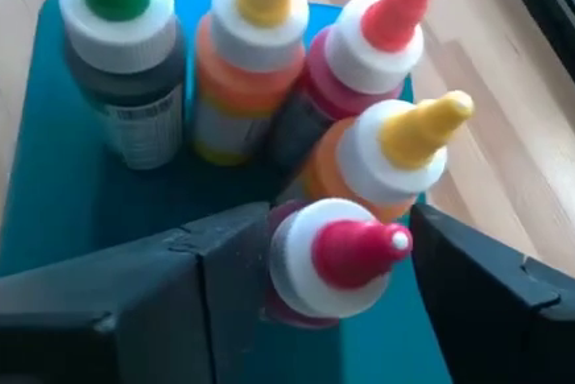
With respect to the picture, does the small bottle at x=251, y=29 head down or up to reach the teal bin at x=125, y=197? down
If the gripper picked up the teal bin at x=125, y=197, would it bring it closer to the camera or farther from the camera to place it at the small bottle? closer
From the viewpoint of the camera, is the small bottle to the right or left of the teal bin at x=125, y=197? right
